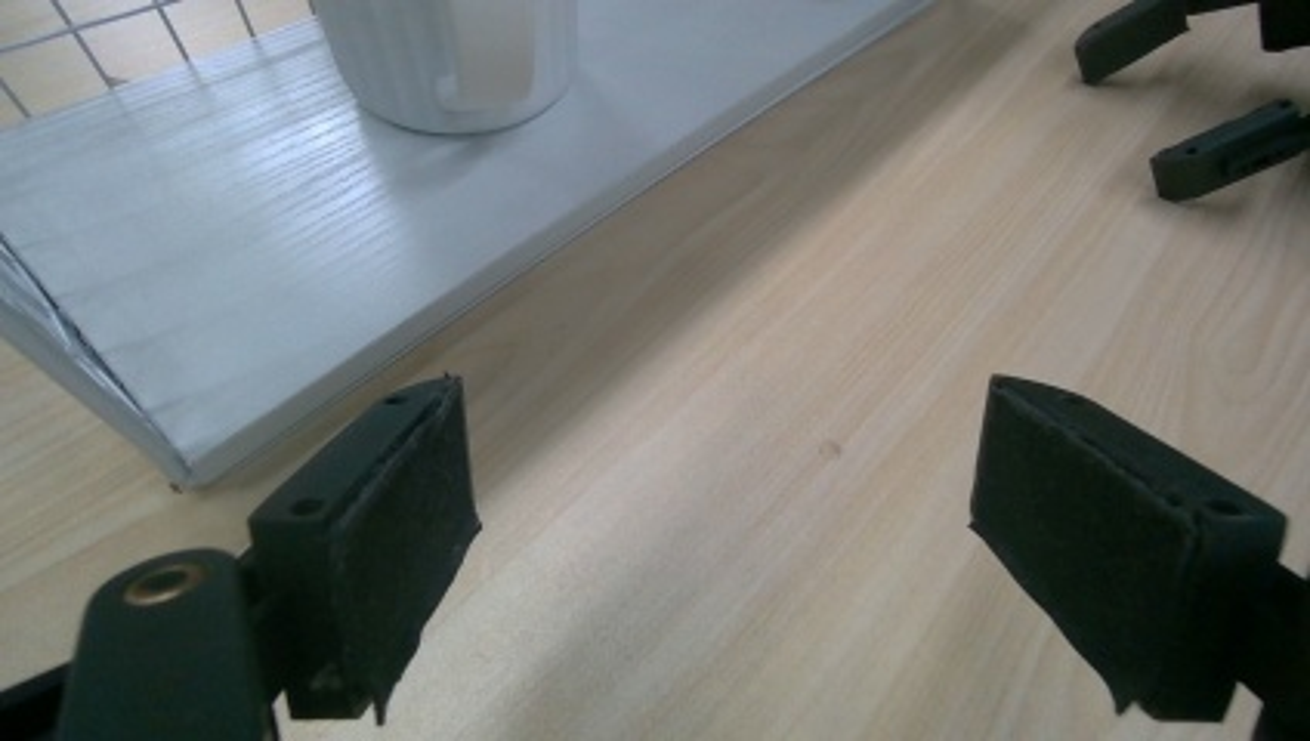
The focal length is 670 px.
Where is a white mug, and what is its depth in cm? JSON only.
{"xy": [489, 84], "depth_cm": 17.8}
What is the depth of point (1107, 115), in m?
0.28
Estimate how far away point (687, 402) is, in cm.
18.7
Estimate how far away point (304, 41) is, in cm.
25.0
